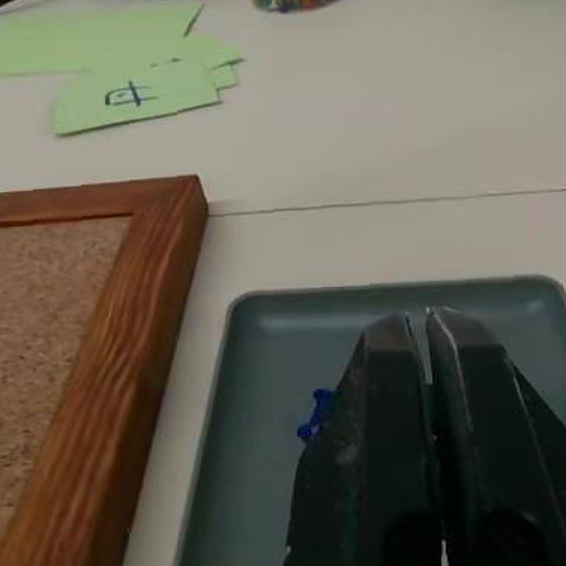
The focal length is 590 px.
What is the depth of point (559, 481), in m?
0.06
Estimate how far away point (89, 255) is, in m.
0.18
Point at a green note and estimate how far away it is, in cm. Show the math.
Position in the image: (104, 96)
Opposite edges: (54, 107), (209, 77)
Apparent size = sqrt((209 - 54)^2 + (107 - 77)^2) = 158 px
Real size ≈ 7.7 cm
Distance = focal length * real size / apparent size = 590 * 7.7 / 158 = 28.8 cm
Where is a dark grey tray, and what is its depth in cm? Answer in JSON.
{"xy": [287, 344], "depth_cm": 16.2}
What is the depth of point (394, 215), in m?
0.21
